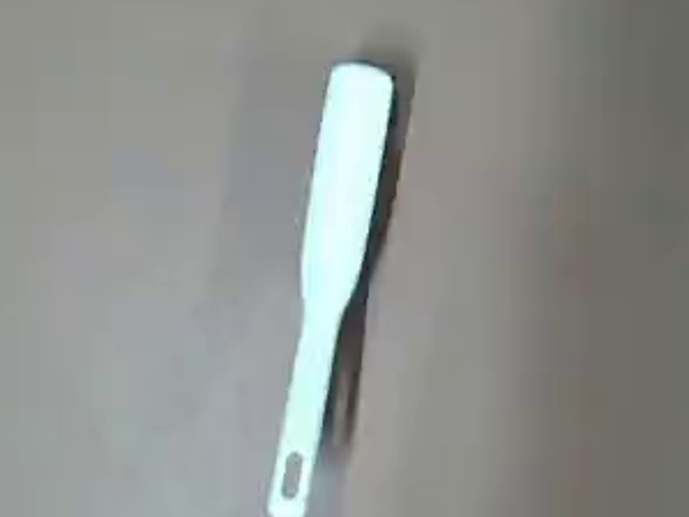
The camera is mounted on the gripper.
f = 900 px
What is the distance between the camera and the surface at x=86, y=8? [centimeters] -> roughly 59.4 cm
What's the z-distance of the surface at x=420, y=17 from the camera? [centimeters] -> roughly 57.9 cm
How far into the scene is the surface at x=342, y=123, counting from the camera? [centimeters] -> roughly 52.8 cm
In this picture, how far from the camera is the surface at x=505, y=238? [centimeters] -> roughly 58.2 cm
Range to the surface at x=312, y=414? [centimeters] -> roughly 53.5 cm
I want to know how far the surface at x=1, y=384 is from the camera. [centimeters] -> roughly 61.1 cm
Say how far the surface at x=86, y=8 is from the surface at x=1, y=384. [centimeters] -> roughly 25.2 cm
